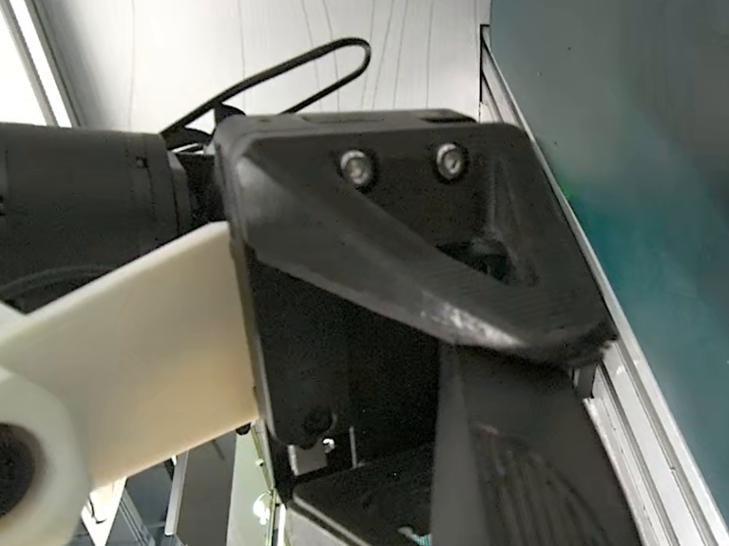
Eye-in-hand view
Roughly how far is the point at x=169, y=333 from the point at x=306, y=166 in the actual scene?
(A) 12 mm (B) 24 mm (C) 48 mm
C
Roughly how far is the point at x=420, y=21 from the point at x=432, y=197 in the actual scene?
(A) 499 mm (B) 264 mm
A
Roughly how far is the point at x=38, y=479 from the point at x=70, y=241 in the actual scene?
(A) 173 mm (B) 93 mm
B
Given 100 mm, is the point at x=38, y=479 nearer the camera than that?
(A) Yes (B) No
B
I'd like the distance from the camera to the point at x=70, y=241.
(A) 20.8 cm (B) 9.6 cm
A
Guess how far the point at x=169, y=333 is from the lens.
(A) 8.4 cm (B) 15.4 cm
B
